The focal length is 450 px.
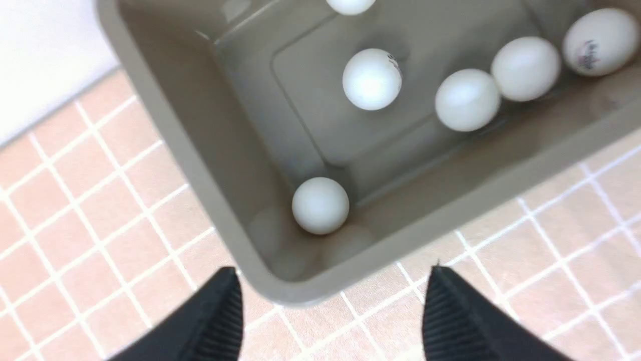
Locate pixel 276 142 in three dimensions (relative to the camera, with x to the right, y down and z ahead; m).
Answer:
(-0.034, -0.033, 0.335)

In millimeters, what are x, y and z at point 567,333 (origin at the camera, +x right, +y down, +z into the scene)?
(168, 101, 312)

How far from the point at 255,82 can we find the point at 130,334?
21.9 cm

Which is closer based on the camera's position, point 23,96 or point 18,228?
point 23,96

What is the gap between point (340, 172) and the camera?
32.9cm

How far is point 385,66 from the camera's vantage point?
292mm

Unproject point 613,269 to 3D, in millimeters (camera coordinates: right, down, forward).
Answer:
(196, 56, 305)

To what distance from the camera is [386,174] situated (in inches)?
12.76

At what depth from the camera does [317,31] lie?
0.327 meters

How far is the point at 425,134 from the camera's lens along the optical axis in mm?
319

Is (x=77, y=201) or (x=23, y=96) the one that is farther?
(x=77, y=201)

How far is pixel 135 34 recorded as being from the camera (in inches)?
10.03

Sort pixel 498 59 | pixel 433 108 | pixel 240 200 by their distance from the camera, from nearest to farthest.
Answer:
1. pixel 240 200
2. pixel 498 59
3. pixel 433 108

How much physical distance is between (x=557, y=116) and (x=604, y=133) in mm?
58

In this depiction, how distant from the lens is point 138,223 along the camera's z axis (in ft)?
1.161

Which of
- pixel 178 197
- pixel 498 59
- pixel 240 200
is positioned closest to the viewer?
pixel 240 200

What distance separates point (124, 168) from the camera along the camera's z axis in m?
0.354

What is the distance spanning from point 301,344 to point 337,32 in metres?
0.230

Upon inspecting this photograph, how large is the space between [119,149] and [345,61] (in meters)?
0.187

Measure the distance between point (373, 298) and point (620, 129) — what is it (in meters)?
0.187

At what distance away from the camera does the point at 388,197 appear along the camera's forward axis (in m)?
0.321

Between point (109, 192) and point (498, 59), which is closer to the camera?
point (498, 59)

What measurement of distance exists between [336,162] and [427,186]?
6.8 cm
